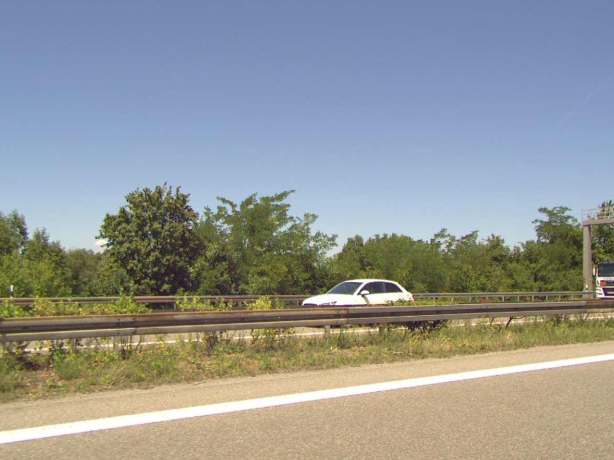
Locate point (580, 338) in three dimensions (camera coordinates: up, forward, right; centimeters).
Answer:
(-233, 1188, 602)

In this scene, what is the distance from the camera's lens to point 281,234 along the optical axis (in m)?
33.2

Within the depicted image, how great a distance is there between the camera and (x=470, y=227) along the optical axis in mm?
49515

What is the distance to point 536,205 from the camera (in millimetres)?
56296

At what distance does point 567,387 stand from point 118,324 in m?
6.06

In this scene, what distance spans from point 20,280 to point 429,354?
23.5 metres

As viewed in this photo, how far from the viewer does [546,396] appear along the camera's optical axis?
20.3ft

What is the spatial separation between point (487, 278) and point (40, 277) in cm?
3603

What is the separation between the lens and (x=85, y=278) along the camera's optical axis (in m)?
29.3

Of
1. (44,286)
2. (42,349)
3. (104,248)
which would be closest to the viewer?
(42,349)

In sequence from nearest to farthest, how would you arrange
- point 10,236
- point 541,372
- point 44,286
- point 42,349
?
1. point 42,349
2. point 541,372
3. point 44,286
4. point 10,236

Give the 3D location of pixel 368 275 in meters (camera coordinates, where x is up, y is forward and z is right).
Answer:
(-3.38, 39.93, 4.64)

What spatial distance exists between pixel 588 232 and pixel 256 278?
1754 inches

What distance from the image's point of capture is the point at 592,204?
165 feet

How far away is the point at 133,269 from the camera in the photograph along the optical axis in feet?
93.8

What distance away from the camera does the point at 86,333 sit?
689cm

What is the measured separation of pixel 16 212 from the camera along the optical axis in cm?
3232

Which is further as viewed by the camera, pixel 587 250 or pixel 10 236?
pixel 587 250

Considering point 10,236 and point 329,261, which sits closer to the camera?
point 10,236

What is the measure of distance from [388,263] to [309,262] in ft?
21.5

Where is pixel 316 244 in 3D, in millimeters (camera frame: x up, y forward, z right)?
(-956, 35655, 575)

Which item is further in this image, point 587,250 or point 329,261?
point 587,250

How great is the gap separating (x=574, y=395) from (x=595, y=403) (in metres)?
0.29
